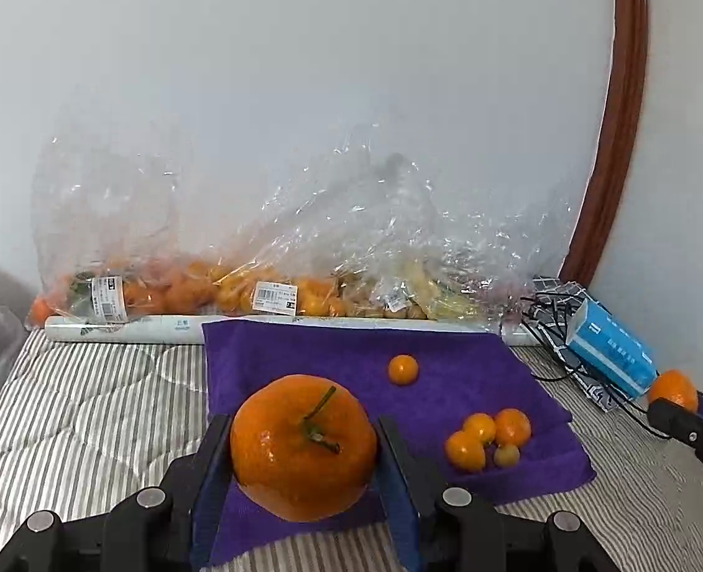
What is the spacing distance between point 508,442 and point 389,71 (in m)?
0.477

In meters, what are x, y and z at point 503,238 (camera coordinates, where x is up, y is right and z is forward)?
(0.070, 0.212, 0.502)

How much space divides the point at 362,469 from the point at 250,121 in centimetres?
46.0

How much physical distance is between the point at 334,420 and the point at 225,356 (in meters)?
0.273

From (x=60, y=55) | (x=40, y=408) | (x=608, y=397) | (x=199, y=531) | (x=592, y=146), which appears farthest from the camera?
(x=592, y=146)

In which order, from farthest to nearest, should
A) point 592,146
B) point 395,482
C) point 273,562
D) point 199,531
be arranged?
point 592,146, point 273,562, point 395,482, point 199,531

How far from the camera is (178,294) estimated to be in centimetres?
43.4

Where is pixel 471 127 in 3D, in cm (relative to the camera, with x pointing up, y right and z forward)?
(25.2, 19.4, 54.9)

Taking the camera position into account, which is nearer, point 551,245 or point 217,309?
point 217,309

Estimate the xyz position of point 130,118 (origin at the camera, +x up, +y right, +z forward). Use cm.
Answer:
(22.2, -26.8, 39.1)

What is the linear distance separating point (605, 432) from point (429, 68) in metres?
0.546

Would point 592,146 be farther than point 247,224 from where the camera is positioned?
Yes

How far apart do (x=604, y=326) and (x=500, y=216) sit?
0.269 meters

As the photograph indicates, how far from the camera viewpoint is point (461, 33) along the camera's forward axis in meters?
0.471

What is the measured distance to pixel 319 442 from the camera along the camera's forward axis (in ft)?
0.300

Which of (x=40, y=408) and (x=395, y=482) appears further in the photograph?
(x=40, y=408)

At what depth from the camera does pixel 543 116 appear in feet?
1.894

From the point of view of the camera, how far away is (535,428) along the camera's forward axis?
357mm

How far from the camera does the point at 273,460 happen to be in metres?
0.088

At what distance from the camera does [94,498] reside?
20.7cm

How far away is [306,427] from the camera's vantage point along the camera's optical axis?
9.4 cm

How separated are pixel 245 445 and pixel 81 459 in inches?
10.19

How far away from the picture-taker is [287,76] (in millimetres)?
437
